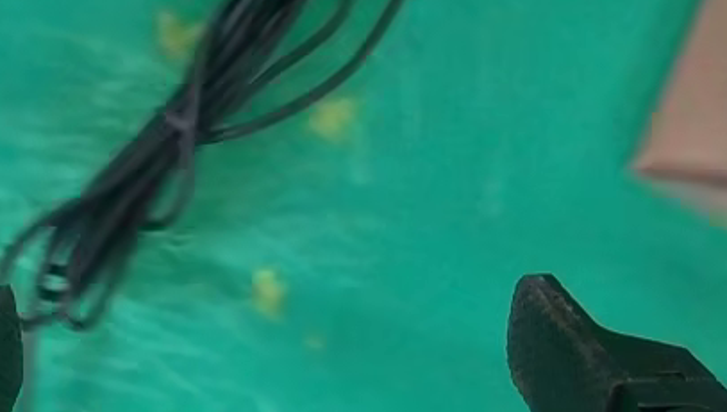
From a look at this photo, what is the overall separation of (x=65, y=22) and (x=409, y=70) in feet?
0.357

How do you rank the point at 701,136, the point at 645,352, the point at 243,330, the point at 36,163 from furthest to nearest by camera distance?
the point at 701,136
the point at 243,330
the point at 36,163
the point at 645,352

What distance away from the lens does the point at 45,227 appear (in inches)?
7.91

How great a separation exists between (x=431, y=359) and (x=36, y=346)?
138mm

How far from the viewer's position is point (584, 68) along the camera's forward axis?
29.3 centimetres

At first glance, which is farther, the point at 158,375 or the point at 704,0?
the point at 704,0

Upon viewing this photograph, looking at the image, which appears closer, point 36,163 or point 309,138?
point 36,163

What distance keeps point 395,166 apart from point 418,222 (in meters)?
0.022

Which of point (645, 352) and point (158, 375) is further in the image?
point (158, 375)

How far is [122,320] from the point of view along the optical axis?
0.218 metres

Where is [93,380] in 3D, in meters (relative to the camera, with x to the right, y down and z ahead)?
(-0.079, 0.051, 0.217)

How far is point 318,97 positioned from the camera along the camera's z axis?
0.240 m

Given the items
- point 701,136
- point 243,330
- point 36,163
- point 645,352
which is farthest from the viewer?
point 701,136

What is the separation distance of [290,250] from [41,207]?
0.078 m

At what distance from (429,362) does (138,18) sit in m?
0.155

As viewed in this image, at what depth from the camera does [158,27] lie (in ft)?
0.688

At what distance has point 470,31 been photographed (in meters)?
0.265

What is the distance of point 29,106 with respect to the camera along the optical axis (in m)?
0.194

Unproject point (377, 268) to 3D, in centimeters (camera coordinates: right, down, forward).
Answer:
(0.4, 2.1, 26.3)

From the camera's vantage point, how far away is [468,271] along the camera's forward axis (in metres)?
0.283

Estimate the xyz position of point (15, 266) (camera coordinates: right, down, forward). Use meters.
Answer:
(-0.094, 0.016, 0.198)

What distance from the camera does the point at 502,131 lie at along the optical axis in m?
0.280

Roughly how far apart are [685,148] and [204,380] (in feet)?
0.620
